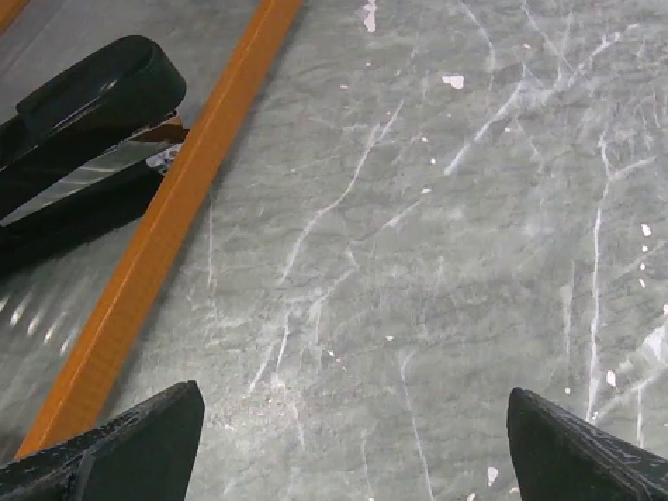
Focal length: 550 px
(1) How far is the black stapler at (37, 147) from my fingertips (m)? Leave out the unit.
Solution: 0.180
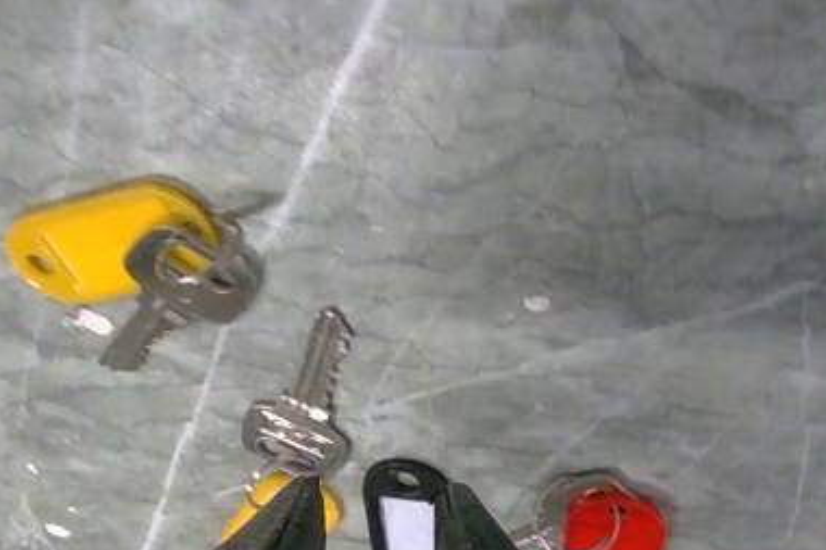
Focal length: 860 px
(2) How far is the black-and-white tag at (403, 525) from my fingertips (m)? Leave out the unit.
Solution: 0.061
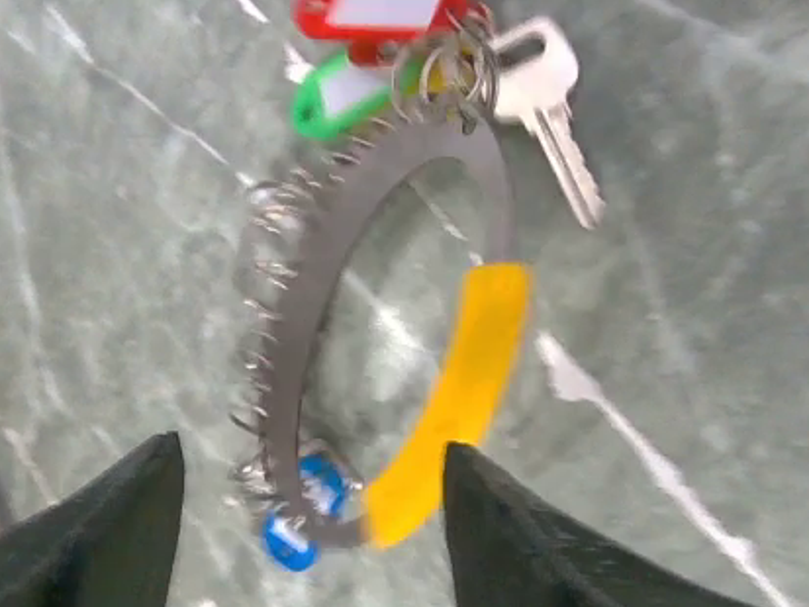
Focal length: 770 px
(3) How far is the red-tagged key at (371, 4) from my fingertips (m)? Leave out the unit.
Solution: 0.129
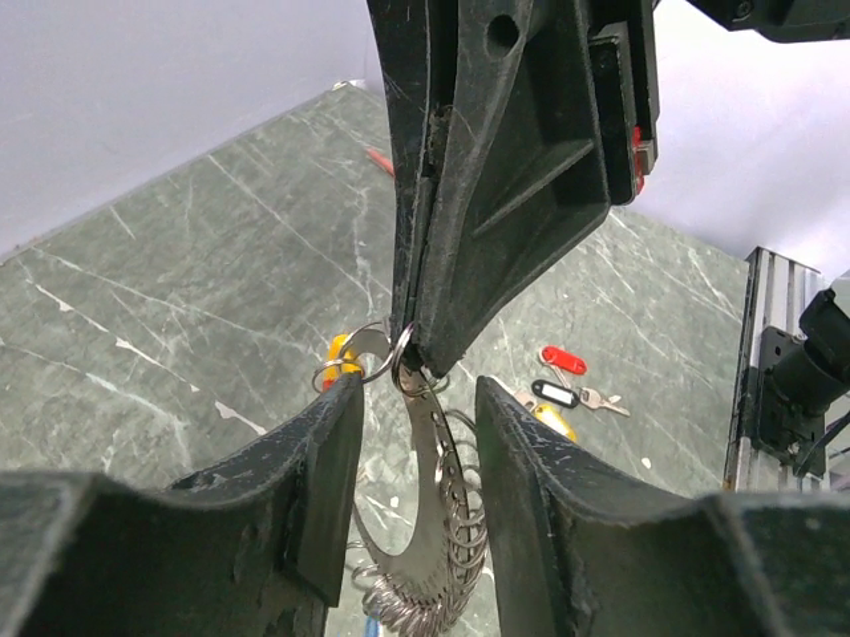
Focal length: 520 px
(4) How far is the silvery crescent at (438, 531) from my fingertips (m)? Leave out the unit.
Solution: 0.040
